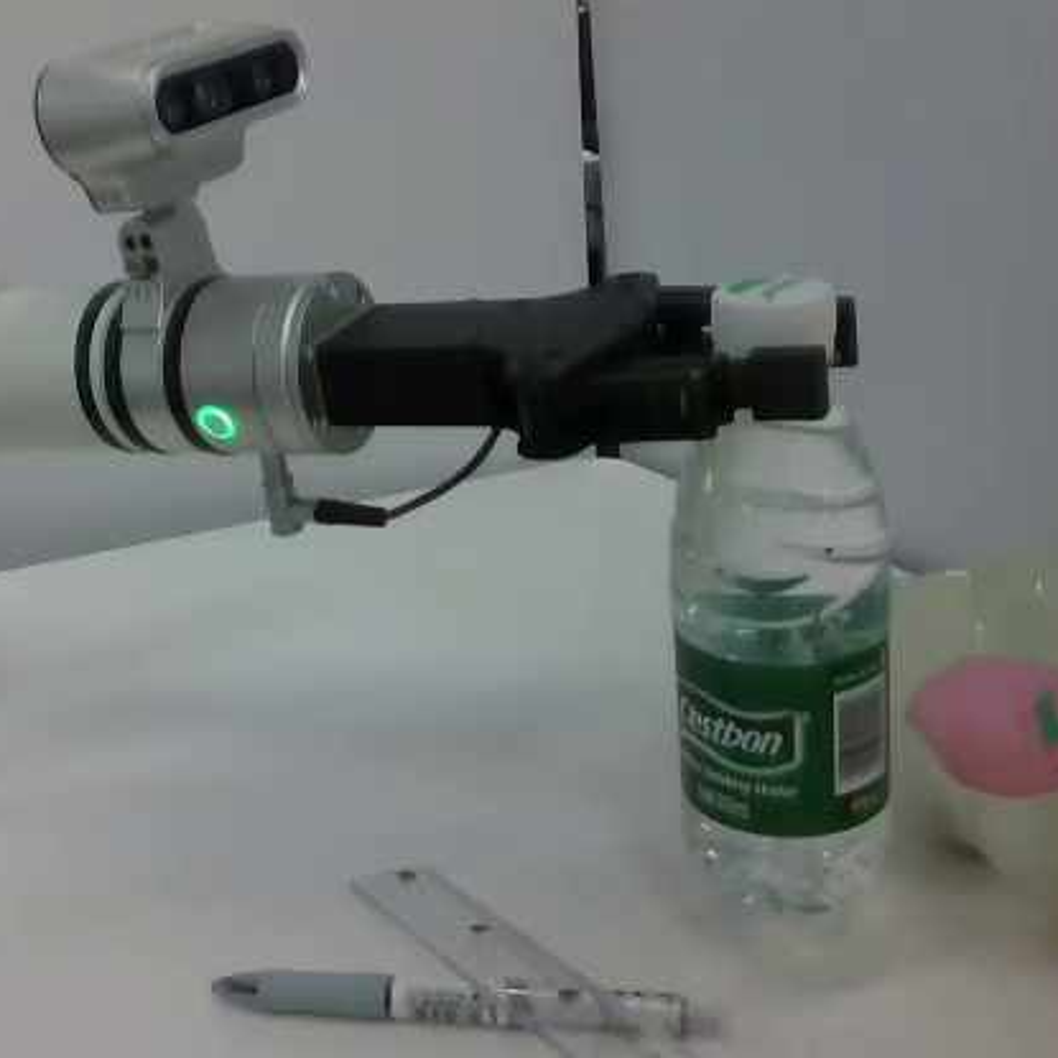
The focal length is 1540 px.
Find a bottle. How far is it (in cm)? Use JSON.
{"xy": [783, 587], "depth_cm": 41.9}
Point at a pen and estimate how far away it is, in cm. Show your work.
Position in the image: (279, 992)
Edges: (212, 988), (696, 1016)
Size in the image = √((696 − 212)² + (1016 − 988)²) = 485 px
True size ≈ 14.2 cm
Depth = focal length × true size / size in the image = 1540 × 14.2 / 485 = 45.1 cm
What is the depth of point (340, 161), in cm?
93.4
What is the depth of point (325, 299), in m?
0.478
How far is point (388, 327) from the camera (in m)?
0.469
